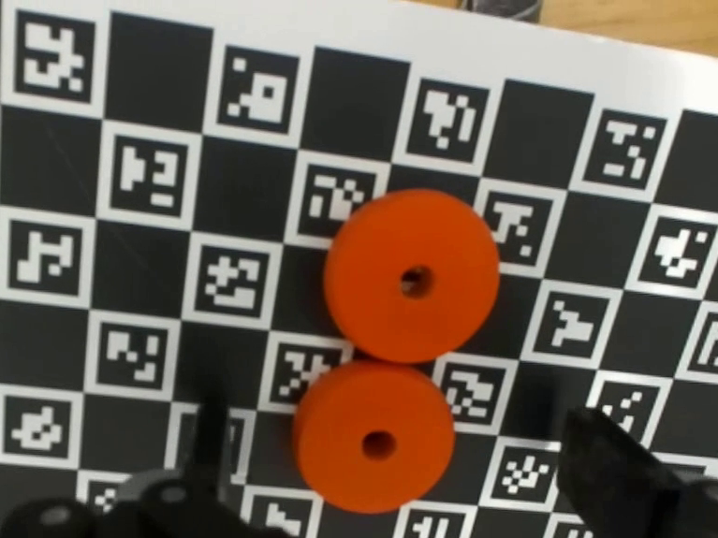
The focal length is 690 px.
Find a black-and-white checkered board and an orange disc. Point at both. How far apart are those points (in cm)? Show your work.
Black-and-white checkered board: at (16, 195), depth ≈ 14.2 cm
Orange disc: at (411, 260), depth ≈ 14.2 cm
Difference in the image plane ≈ 8.3 cm
Depth difference = 14.2 − 14.2 = 0.0 cm
Straight-line distance = √(difference in the image plane² + depth difference²) = √(8.3² + 0.0²) = 8.3 cm
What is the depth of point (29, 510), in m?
0.11
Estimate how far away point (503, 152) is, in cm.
14.6
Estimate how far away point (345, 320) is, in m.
0.14
